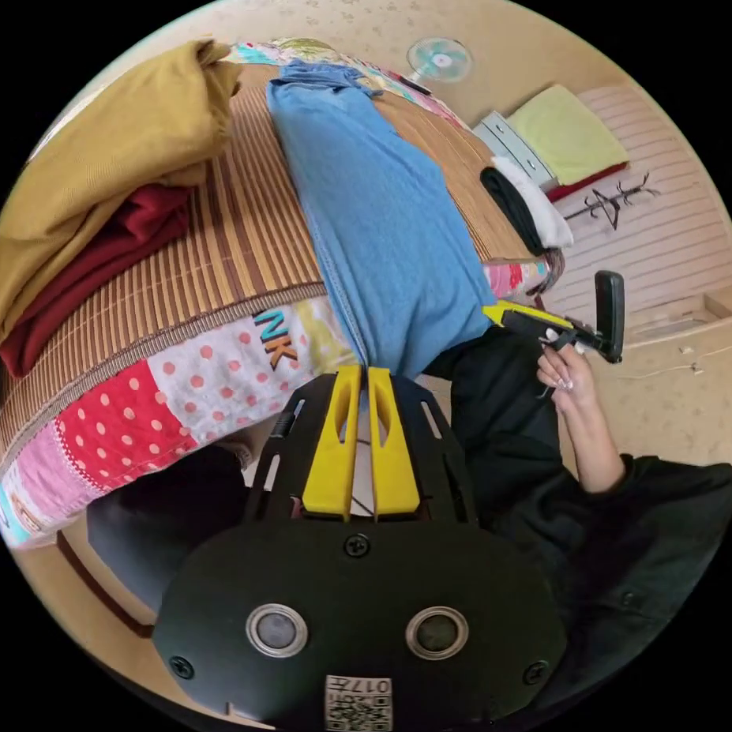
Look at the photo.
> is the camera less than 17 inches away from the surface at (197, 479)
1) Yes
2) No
1) Yes
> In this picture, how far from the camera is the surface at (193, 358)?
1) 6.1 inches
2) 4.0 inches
1) 6.1 inches
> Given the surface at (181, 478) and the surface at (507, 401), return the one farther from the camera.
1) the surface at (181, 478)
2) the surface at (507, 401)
2) the surface at (507, 401)
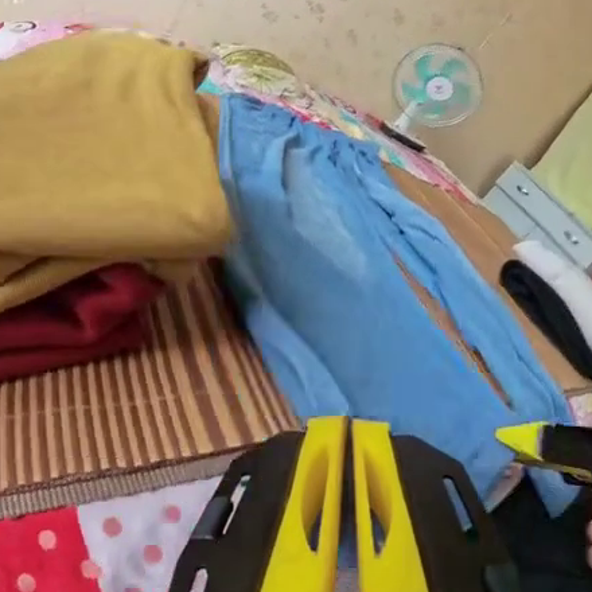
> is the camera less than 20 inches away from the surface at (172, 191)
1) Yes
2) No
1) Yes
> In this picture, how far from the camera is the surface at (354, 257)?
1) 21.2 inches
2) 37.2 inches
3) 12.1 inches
1) 21.2 inches
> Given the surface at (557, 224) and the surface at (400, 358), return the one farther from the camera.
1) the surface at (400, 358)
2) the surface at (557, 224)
2) the surface at (557, 224)
